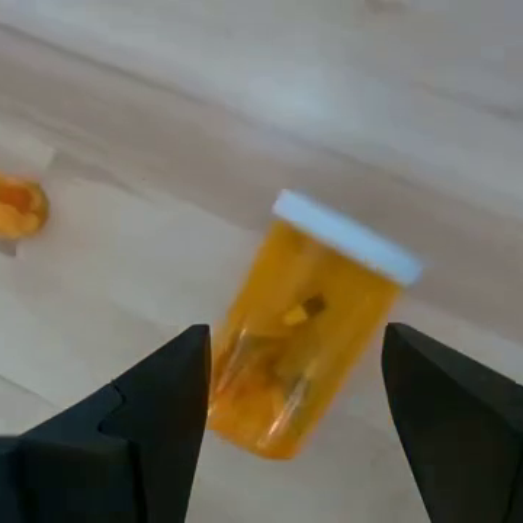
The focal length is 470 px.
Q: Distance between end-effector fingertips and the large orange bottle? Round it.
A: Roughly 1 in.
